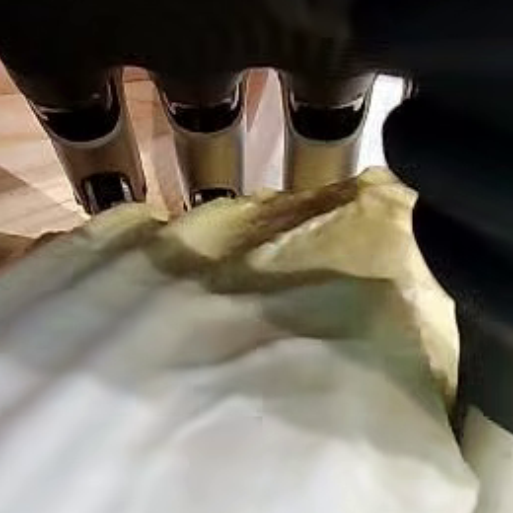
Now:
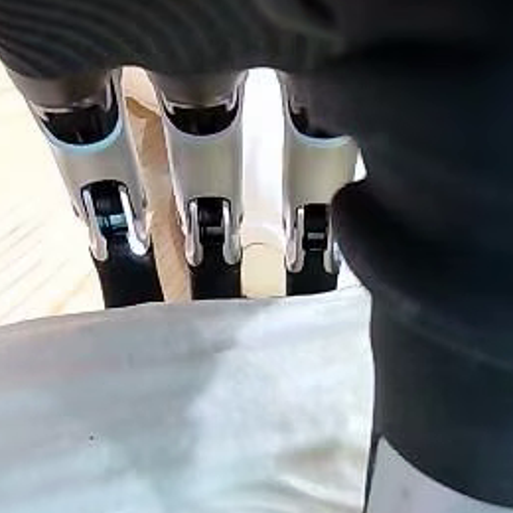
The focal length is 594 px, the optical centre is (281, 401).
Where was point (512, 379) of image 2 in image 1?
on the gripper
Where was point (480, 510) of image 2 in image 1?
on the gripper
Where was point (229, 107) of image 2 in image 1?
on the gripper
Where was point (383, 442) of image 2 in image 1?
on the gripper
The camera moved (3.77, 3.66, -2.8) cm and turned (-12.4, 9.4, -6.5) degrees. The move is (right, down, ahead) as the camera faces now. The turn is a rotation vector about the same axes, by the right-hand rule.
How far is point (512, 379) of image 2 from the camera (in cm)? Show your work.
Match in image 1: it moves with the camera, so can't triangulate
Estimated depth ≈ 5.6 cm
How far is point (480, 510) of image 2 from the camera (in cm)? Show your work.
Match in image 1: it moves with the camera, so can't triangulate
Estimated depth ≈ 7.0 cm
